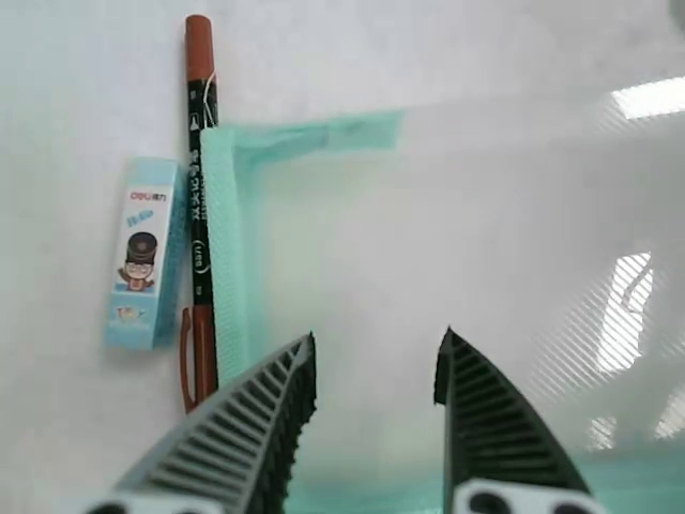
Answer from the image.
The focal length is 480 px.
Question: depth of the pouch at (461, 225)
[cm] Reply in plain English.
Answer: The distance between the lens and the pouch at (461, 225) is 16.9 cm.

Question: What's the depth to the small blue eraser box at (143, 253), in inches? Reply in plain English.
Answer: Looking through the camera, the small blue eraser box at (143, 253) is about 6.2 in away.

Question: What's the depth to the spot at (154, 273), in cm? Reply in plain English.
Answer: Seen from the camera, the spot at (154, 273) lies at a depth of 15.5 cm.

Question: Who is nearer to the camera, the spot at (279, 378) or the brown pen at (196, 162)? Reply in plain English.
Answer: Between the spot at (279, 378) and the brown pen at (196, 162), the lens is nearest to the spot at (279, 378).

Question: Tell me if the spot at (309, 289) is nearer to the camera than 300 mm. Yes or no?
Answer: Yes.

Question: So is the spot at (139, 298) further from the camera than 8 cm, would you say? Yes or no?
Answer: Yes.

